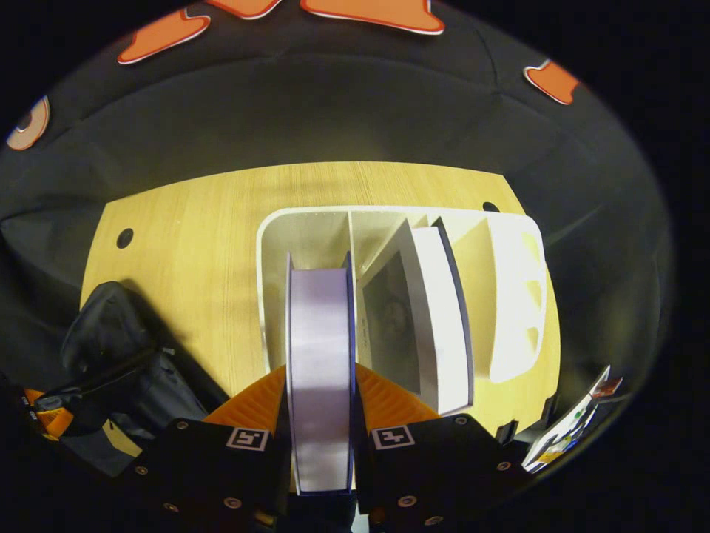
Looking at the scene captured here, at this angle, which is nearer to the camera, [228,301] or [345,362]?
[345,362]

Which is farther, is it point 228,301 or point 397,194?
point 397,194

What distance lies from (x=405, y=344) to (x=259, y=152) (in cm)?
42.1

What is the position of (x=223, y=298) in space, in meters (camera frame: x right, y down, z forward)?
(-0.206, 0.058, 0.334)

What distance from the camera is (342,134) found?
34.8 cm

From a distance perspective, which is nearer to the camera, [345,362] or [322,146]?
[345,362]

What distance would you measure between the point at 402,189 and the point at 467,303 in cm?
28.9

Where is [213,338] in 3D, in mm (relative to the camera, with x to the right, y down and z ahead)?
(-217, 129, 308)

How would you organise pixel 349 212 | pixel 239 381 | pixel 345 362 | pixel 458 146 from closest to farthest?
pixel 345 362 < pixel 349 212 < pixel 239 381 < pixel 458 146

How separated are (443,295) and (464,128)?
0.373m

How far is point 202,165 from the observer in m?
0.360

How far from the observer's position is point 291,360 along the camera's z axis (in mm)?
112

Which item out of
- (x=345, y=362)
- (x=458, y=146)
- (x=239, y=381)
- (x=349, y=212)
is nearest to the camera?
(x=345, y=362)

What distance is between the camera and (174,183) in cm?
39.3

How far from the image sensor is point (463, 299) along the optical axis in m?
0.149

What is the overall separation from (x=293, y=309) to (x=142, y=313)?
33.3 centimetres

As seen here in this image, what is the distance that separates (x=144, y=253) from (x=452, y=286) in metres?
0.513

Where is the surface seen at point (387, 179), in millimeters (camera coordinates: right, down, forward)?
(71, -200, 456)

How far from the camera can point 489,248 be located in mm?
241

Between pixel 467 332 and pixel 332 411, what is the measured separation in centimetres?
10.1

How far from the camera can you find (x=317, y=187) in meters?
0.429

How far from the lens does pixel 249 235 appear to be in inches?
14.87

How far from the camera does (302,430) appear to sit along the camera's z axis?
0.302 feet
